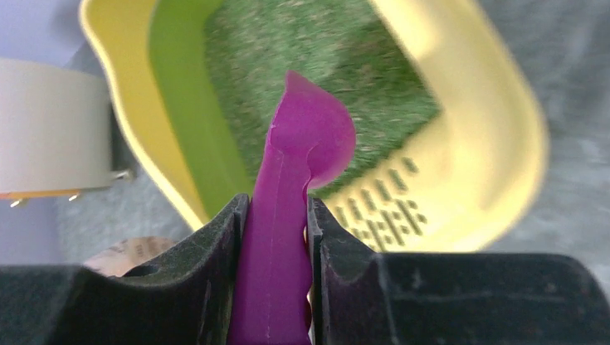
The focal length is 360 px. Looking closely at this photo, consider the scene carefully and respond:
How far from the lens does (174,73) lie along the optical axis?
0.40m

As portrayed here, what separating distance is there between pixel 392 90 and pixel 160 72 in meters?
0.26

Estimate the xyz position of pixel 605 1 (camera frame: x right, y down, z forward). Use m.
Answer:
(0.192, -0.110, 0.230)

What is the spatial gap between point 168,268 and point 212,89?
0.38 metres

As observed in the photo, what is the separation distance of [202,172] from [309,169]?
0.23 metres

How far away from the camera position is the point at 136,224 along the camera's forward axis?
58.2 centimetres

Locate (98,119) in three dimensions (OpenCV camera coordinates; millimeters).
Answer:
(-308, -78, 521)

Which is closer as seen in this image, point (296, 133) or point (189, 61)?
point (296, 133)

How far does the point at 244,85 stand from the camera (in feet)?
1.26

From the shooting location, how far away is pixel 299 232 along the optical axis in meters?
0.12

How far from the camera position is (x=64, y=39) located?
0.66 metres

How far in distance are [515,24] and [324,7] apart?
0.502 ft

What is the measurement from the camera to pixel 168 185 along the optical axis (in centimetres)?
30.4

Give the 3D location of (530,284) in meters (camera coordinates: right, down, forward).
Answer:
(0.021, 0.010, 0.033)

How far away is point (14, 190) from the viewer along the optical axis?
42.3 cm

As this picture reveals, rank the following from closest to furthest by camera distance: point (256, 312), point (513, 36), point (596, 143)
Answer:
point (256, 312) → point (596, 143) → point (513, 36)

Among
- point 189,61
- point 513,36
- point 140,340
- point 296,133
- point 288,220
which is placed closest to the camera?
point 140,340

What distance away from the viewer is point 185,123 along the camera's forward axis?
38.5cm

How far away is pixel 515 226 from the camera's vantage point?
0.874 ft

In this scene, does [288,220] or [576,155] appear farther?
[576,155]

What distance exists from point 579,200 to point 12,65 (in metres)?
0.59

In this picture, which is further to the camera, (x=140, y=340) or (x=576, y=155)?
(x=576, y=155)

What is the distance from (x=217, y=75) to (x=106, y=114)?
23.8cm
